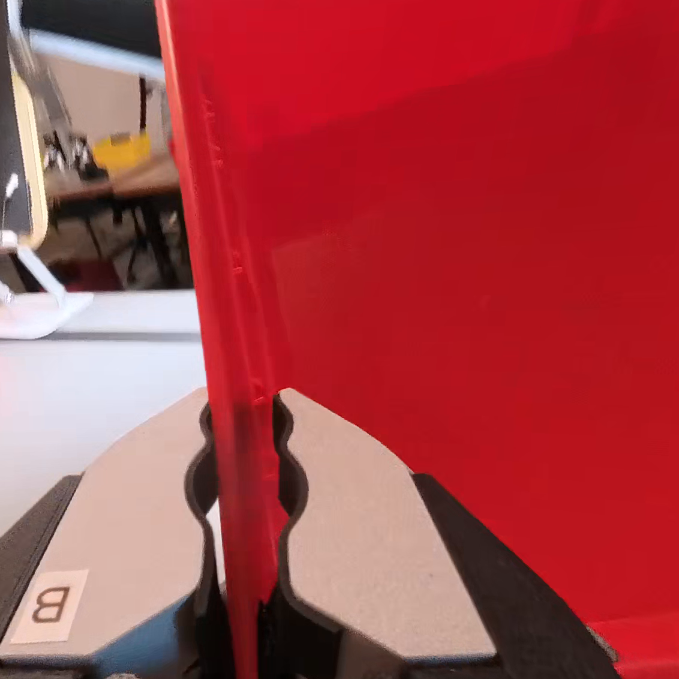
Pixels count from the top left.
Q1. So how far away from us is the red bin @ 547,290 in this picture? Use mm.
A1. 232 mm

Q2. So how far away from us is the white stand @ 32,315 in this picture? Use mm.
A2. 854 mm

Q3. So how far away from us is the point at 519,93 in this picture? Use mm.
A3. 277 mm

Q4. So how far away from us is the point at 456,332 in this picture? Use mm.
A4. 227 mm

